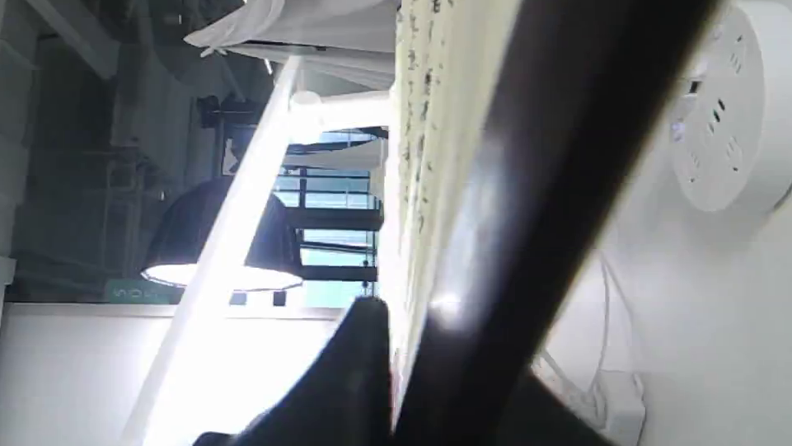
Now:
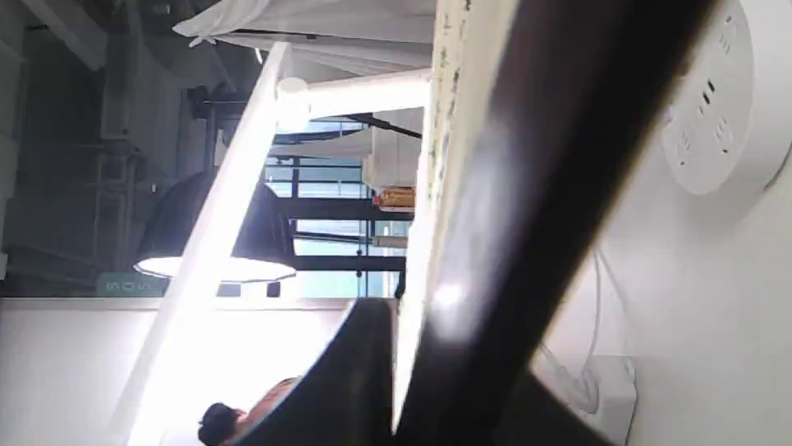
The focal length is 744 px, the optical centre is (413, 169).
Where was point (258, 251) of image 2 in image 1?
[267, 259]
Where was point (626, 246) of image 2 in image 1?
[634, 261]
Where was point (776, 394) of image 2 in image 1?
[785, 413]
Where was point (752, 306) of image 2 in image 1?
[762, 324]
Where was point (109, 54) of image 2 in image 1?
[120, 63]
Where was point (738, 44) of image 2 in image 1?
[749, 63]
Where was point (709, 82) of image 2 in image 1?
[719, 100]
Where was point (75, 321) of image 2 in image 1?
[81, 327]
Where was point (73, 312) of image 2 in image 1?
[80, 318]
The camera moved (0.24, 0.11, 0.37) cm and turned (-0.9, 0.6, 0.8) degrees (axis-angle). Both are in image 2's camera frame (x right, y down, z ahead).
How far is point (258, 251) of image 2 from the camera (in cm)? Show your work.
Match in image 1: (267, 259)
Lens distortion: small
Corrected for the turn = (267, 259) rotated by (0.9, -0.6, -0.8) degrees = (260, 249)
Disparity in x = 260 - 258 = 2 px, too small to triangulate
Depth ≈ 339.9 cm
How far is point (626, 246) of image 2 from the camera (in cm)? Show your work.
Match in image 1: (634, 261)
Lens distortion: small
Corrected for the turn = (634, 261) rotated by (0.9, -0.6, -0.8) degrees = (626, 246)
Disparity in x = 626 - 626 = 0 px, too small to triangulate
Depth ≈ 72.7 cm
